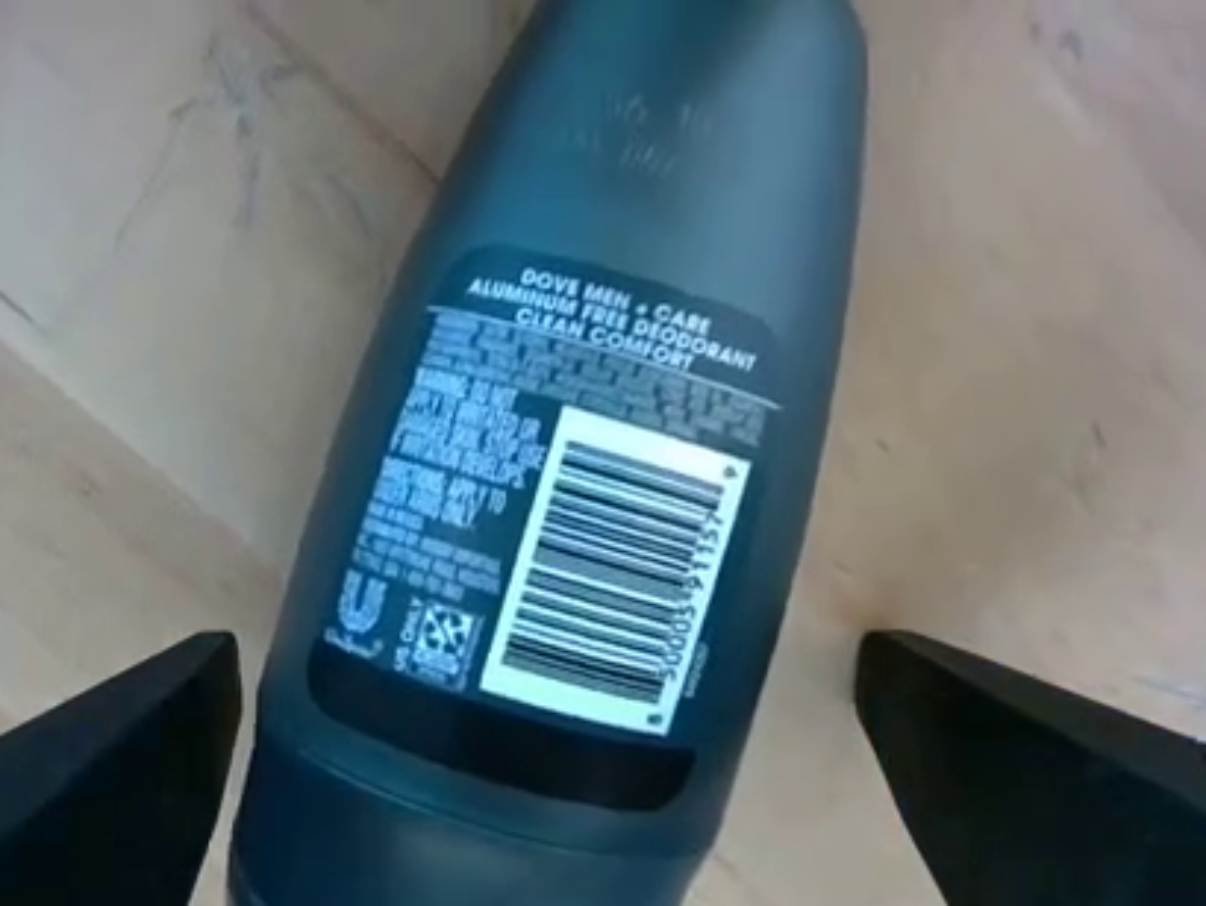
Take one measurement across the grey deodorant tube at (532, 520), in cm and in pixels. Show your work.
Physical span: about 3.9 cm
Endpoints: (330, 462), (785, 593)
Apparent span = sqrt((785 - 330)^2 + (593 - 462)^2) = 473 px
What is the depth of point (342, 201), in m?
0.09
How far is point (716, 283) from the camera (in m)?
0.07
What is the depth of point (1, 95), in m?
0.09
